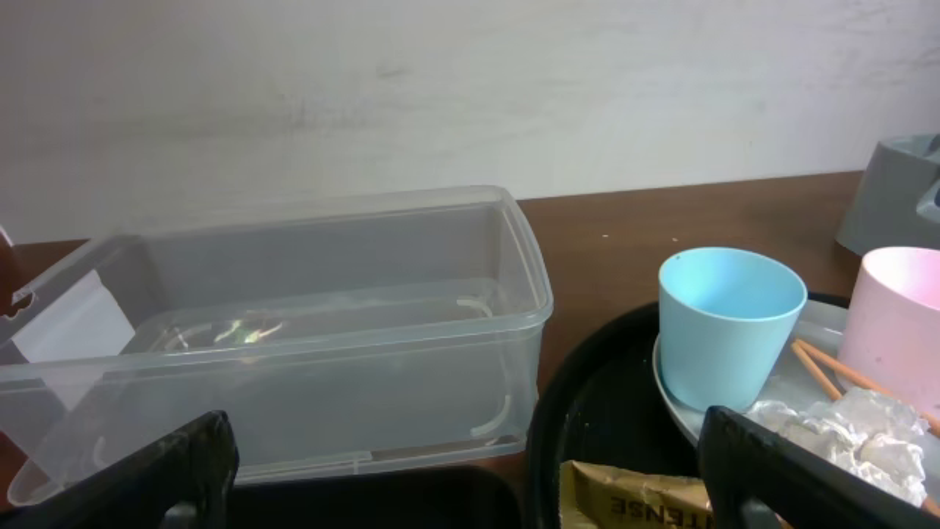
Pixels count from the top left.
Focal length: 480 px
From the end effector fingertips to the pink cup at (889, 350) it is 0.286m.
